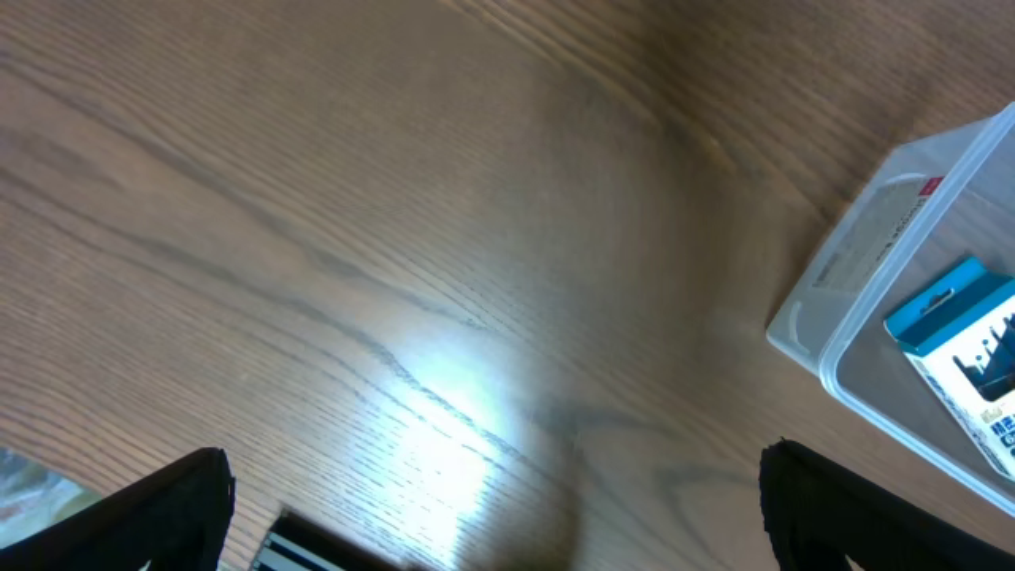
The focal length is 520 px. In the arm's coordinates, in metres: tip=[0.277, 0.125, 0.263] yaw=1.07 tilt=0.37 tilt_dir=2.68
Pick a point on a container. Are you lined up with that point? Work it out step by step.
Container: at (928, 219)
Where the gripper would land: (513, 300)
Gap right in the picture ~ 0.210 m
Gap up in the picture ~ 0.057 m
Picture right, in the arm's axes = (cos(yaw), sin(yaw)) = (cos(1.07), sin(1.07)) = (0.480, 0.877)
Picture up, in the arm's axes = (-sin(yaw), cos(yaw)) = (-0.877, 0.480)
Move = gap right * picture right + gap up * picture up = 0.210 * (0.480, 0.877) + 0.057 * (-0.877, 0.480) = (0.051, 0.212) m
New position = tip + move = (0.277, 0.125) + (0.051, 0.212) = (0.328, 0.337) m
Distance to move = sqrt(0.051**2 + 0.212**2) = 0.218 m
Lined up (within 0.02 m)? 0.218 >= 0.02, so no
